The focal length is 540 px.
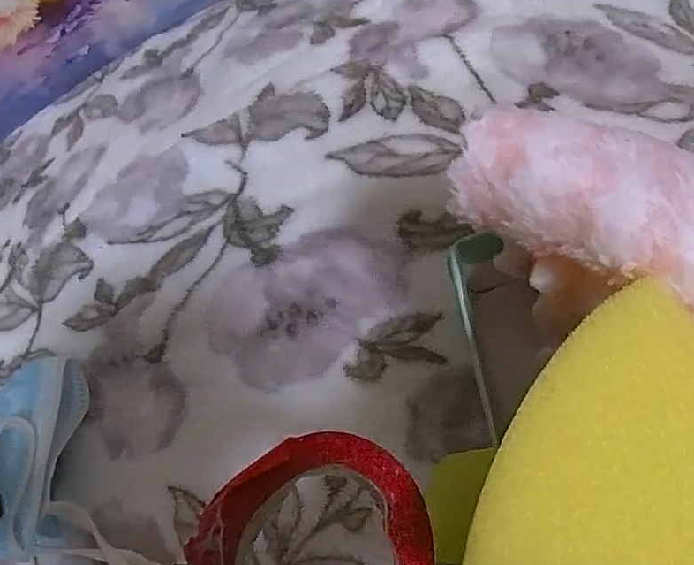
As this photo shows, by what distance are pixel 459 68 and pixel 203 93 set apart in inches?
5.35

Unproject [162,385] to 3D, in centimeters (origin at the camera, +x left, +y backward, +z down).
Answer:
(7.3, -20.2, 3.8)

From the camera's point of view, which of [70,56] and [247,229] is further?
[70,56]

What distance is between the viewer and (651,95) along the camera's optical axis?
0.644ft

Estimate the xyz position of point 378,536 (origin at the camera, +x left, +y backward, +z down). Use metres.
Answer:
(-0.010, -0.152, 0.076)

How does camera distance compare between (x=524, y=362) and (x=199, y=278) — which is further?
(x=199, y=278)

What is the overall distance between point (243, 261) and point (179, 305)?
32mm

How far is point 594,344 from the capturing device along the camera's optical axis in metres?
0.099

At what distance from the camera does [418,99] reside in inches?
8.92

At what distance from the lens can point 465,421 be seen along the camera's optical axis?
0.525 ft

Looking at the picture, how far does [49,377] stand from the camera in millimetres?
196

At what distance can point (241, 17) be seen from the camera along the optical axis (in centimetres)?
30.9

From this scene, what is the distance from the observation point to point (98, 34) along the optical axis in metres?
0.326

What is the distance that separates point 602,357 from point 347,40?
0.220m

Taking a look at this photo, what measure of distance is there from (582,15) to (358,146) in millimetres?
134

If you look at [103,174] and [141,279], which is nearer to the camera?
[141,279]

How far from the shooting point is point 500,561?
0.085m

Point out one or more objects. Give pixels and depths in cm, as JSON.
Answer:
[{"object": "red tape roll", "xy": [312, 563], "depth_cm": 15.3}, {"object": "yellow sponge", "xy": [678, 510], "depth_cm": 7.8}]
